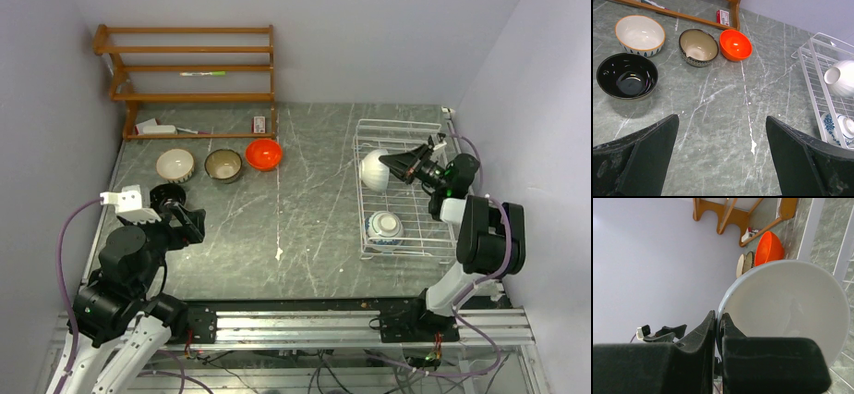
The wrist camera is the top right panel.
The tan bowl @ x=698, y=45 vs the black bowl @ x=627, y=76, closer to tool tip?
black bowl
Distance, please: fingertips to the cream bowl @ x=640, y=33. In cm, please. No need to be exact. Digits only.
41
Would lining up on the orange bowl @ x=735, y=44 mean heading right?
yes
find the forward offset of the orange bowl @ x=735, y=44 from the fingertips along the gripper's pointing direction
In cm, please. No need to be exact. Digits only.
41
